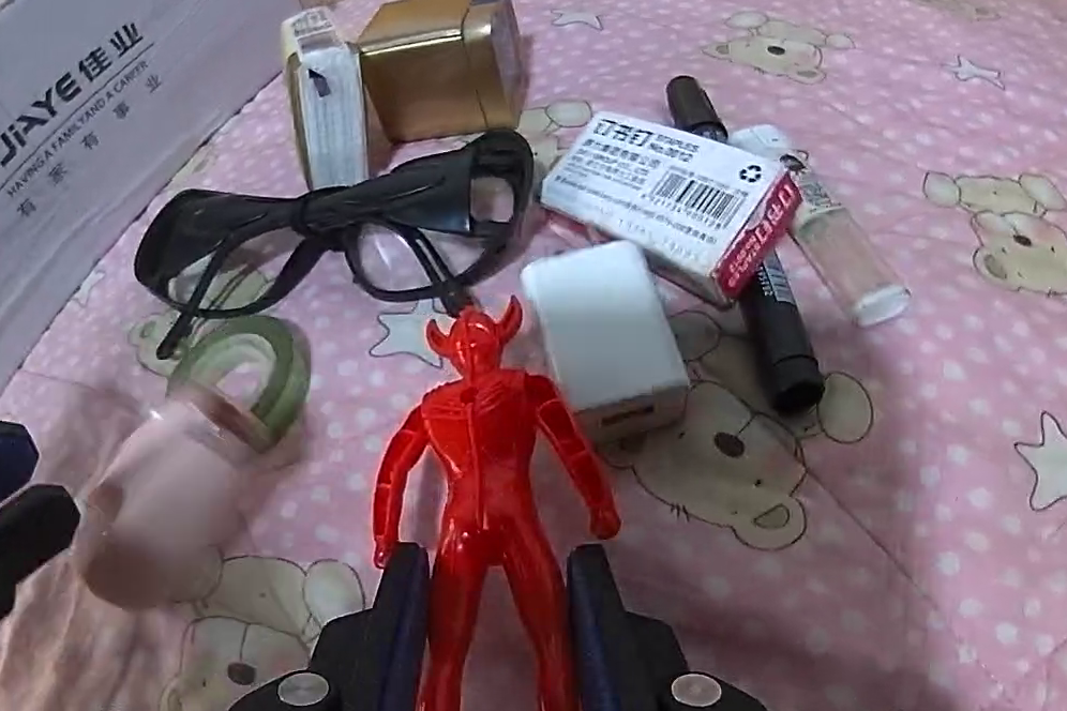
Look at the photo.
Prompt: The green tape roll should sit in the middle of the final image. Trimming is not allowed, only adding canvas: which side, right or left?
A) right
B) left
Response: B

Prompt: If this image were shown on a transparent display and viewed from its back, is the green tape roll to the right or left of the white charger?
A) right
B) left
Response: A

